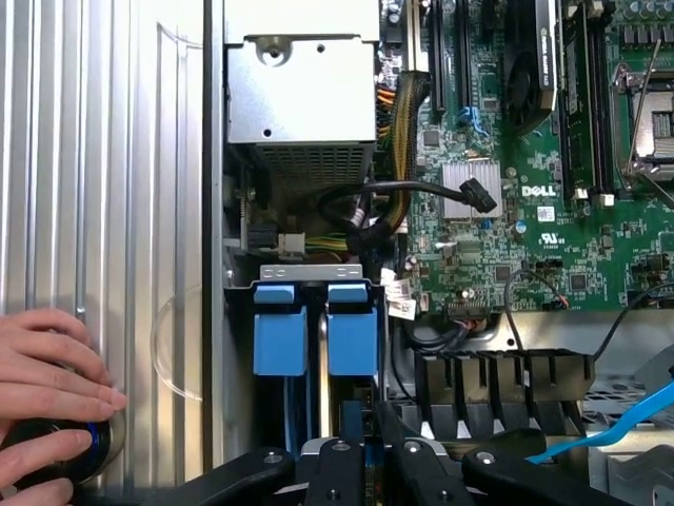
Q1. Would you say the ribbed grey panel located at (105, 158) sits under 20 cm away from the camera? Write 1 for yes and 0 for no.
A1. 0

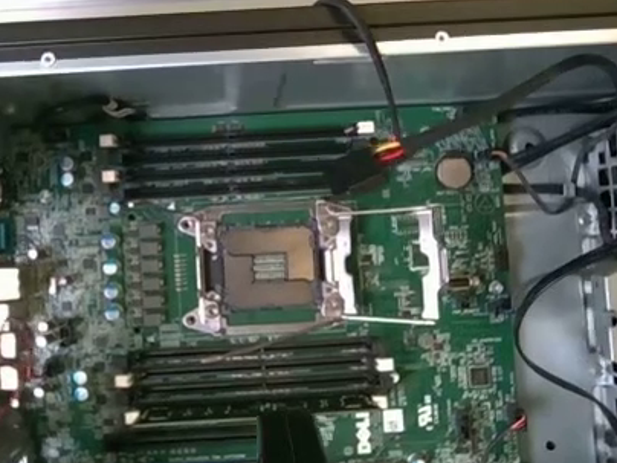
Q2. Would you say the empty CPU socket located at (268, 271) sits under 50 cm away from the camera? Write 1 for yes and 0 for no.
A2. 1

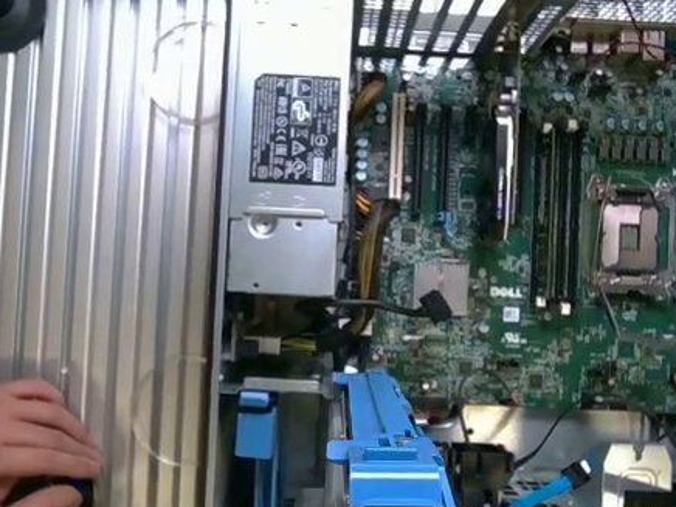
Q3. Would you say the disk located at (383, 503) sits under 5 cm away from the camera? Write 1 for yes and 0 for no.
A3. 0

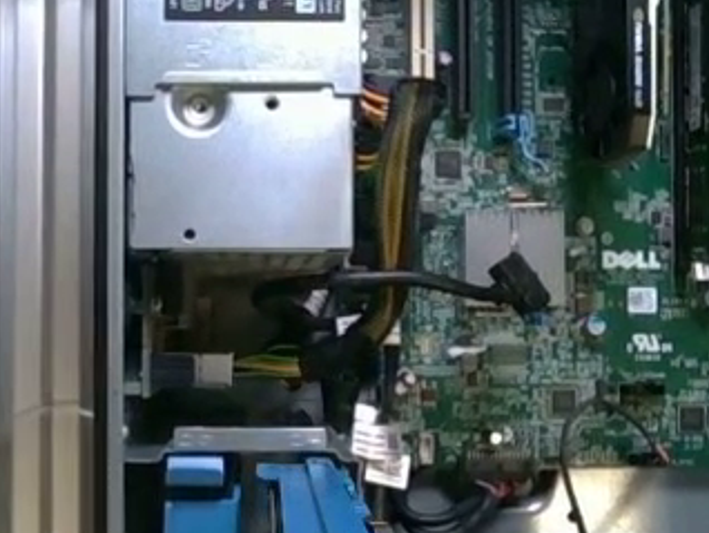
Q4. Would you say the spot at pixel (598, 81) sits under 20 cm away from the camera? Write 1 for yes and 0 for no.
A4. 0

